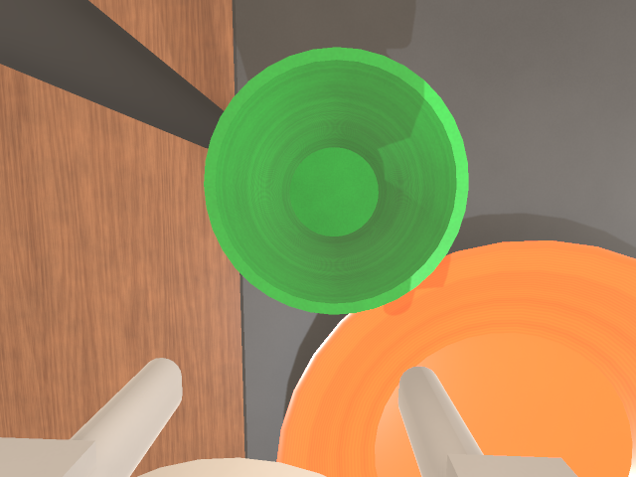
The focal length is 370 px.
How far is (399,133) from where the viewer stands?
0.117 metres

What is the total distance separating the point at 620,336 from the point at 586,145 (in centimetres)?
8.8

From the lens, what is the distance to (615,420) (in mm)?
176

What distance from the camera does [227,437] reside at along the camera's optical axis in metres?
0.864

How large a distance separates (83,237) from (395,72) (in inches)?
36.26

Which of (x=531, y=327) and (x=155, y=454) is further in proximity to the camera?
(x=155, y=454)

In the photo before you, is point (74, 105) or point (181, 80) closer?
point (181, 80)

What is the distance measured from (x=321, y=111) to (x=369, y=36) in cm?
6.9

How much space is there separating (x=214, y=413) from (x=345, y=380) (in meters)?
0.815

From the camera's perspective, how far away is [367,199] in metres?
0.170

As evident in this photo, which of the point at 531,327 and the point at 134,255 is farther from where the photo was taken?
the point at 134,255

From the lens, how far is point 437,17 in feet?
0.540

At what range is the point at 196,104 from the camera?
1.914 ft

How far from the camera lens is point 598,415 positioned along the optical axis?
0.579ft

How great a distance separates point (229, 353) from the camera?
33.16 inches

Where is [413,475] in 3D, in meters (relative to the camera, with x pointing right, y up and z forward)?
(0.048, -0.119, 0.184)

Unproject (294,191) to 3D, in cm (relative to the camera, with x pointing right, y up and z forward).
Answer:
(-1.1, 2.2, 17.1)
